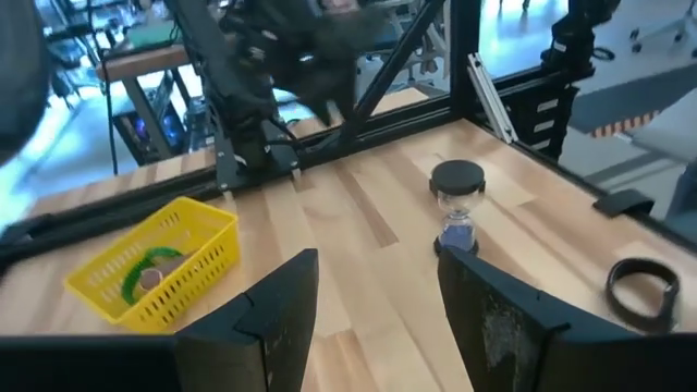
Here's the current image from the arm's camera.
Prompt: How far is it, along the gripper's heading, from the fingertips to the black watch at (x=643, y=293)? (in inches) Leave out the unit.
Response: 6.4

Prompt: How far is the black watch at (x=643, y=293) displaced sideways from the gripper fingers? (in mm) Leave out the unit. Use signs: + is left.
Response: -246

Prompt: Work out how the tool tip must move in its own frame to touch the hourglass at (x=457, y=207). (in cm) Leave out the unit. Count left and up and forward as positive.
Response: -9.0, -6.5, 21.3

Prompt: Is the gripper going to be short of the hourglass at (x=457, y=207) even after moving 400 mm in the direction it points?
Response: No.

